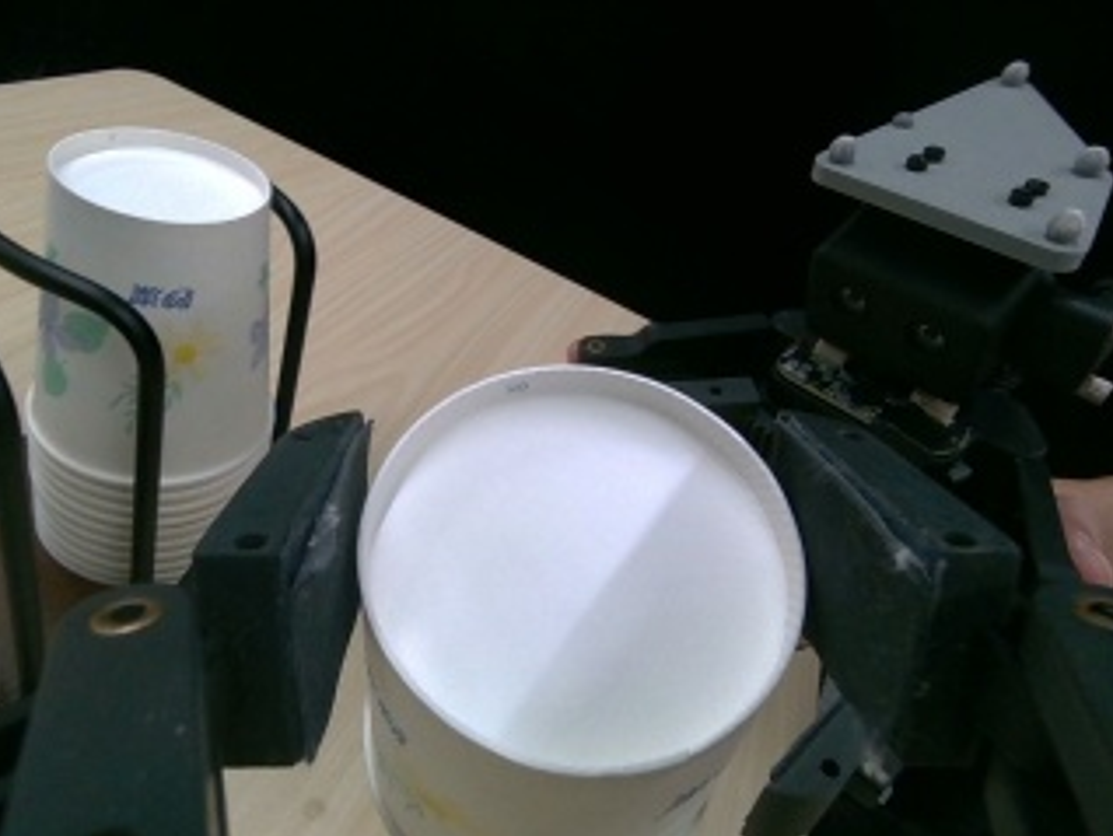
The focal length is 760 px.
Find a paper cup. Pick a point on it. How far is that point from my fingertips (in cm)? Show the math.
Where the fingertips would meet: pixel (562, 470), depth ≈ 11.4 cm
Paper cup: pixel (582, 571), depth ≈ 8.5 cm
Forward = object depth - fingertip depth = 8.5 - 11.4 = -2.9 cm
Right of the fingertips ≈ 0.0 cm
Down from the fingertips ≈ 0.9 cm
Distance = √(forward² + right² + down²) = √((-2.9)² + 0.0² + 0.9²) = 3.0 cm
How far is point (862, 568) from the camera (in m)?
0.079
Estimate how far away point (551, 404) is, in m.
0.096
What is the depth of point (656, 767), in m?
0.071
